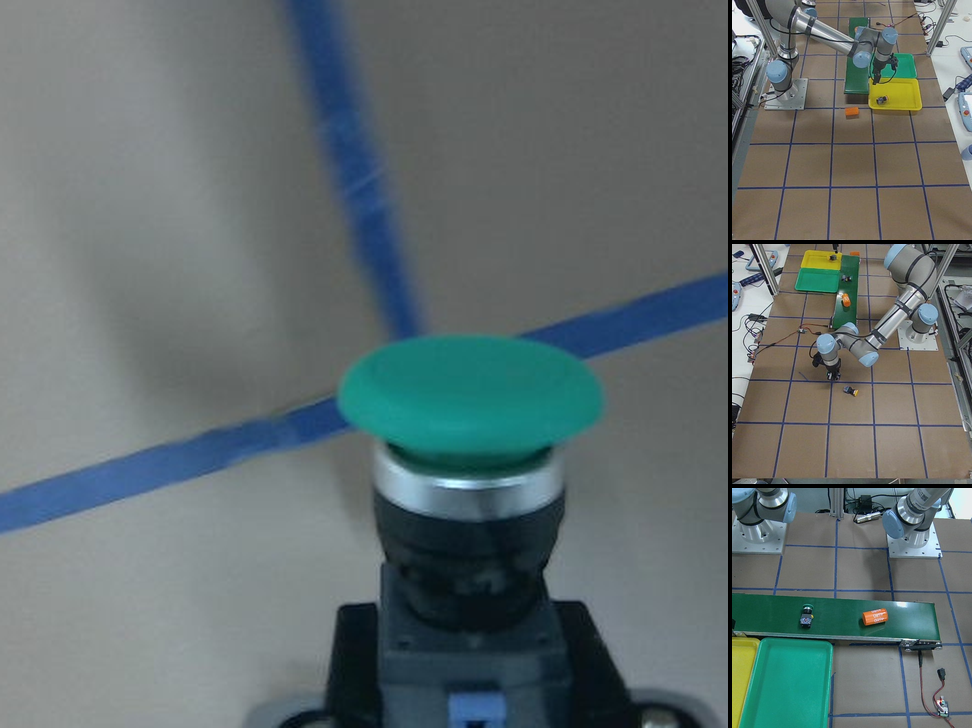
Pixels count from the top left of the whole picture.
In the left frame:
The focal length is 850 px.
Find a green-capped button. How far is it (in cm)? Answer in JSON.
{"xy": [470, 400], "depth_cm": 13.4}
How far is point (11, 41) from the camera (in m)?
0.184
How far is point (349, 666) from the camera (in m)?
0.133
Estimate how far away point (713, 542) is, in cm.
20.8
